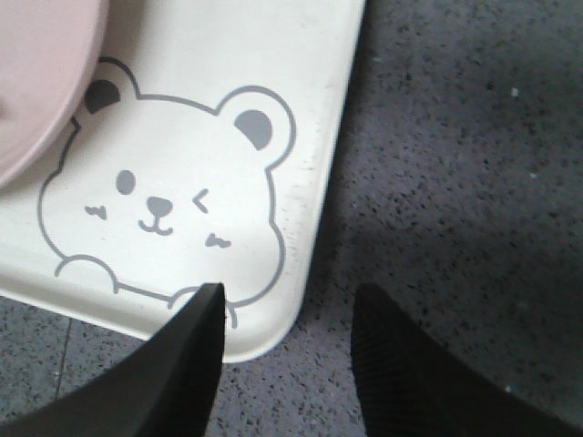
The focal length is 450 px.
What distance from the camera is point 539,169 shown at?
0.540 feet

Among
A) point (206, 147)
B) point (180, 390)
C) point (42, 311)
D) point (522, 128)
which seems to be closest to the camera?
point (180, 390)

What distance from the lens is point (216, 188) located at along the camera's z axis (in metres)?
0.187

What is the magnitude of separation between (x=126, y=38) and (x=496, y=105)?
0.500 ft

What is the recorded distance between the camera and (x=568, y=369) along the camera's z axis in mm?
163

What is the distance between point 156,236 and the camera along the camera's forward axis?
0.633 ft

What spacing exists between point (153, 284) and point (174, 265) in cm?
1.3

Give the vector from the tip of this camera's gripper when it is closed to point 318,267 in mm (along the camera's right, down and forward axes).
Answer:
(11, -4, 62)

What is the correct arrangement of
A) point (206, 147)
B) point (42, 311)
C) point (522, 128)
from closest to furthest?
point (522, 128) → point (206, 147) → point (42, 311)

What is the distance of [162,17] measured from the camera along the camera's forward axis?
18.9 cm

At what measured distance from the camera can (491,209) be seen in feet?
0.552

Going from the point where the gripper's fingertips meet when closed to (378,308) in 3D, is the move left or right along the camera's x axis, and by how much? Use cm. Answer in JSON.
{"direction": "right", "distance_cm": 2.0}

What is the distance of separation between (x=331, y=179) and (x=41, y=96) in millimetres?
130

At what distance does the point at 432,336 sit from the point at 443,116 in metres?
0.084

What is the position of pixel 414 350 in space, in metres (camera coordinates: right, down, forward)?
(0.023, 0.027, 0.083)

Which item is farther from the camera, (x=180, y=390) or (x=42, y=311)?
(x=42, y=311)

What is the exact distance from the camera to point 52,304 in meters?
0.192

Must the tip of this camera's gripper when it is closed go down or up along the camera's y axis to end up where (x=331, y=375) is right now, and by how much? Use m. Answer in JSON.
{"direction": "down", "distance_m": 0.040}

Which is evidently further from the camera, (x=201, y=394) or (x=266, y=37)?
(x=266, y=37)

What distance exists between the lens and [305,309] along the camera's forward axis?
18.4cm

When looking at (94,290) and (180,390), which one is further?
(94,290)

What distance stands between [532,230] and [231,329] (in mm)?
122

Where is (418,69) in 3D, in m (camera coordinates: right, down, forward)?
(0.049, -0.051, 0.172)

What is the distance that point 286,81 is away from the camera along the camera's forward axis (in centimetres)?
18.0

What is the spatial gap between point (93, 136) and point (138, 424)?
0.165m

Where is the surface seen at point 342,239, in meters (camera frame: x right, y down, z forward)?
(0.021, 0.015, 0.180)

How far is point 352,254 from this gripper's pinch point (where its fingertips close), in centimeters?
6.5
